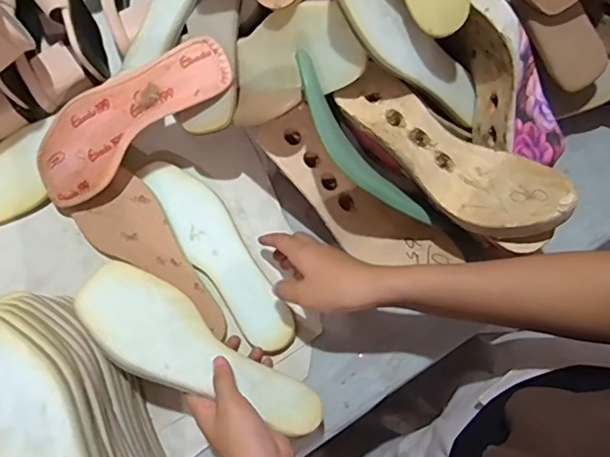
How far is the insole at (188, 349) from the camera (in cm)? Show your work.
Endpoints: (90, 276), (304, 435)
Actual size ≈ 23.8 cm
Apparent size = sqrt((304 - 90)^2 + (435 - 276)^2) = 267 px
Focal length ≈ 520 px
Distance from the camera = focal length * actual size / apparent size = 520 * 23.8 / 267 = 46.4 cm
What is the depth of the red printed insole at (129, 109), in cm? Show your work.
Endpoints: (43, 182), (216, 41)
Actual size ≈ 22.1 cm
Apparent size = sqrt((216 - 43)^2 + (182 - 41)^2) = 223 px
Distance from the camera = focal length * actual size / apparent size = 520 * 22.1 / 223 = 51.5 cm
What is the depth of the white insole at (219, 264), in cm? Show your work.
Endpoints: (161, 162), (281, 351)
Actual size ≈ 23.4 cm
Apparent size = sqrt((281 - 161)^2 + (351 - 162)^2) = 224 px
Distance from the camera = focal length * actual size / apparent size = 520 * 23.4 / 224 = 54.3 cm
